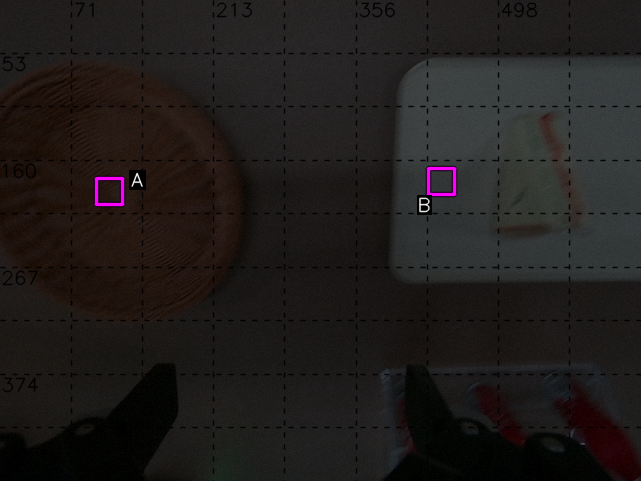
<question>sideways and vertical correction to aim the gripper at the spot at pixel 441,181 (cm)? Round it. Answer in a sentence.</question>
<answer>The lateral and vertical move bringing the gripper in line with the spot at pixel 441,181 is 16 centimeters to the right and 8 centimeters up.</answer>
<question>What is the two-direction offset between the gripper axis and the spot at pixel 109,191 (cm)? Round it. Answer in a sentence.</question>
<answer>The horizontal and vertical correction to target the spot at pixel 109,191 is 25 centimeters to the left and 7 centimeters up.</answer>
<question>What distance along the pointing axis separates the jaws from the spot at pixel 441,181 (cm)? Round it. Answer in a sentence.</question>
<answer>The gripper's remaining advance to be level with the spot at pixel 441,181 is 32 centimeters.</answer>
